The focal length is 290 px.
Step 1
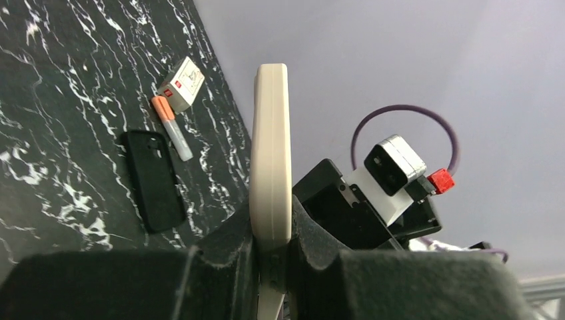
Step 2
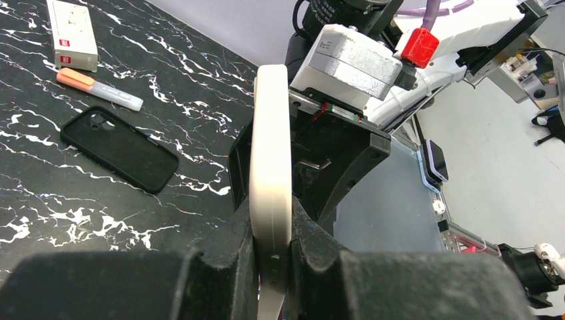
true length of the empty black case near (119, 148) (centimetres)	16
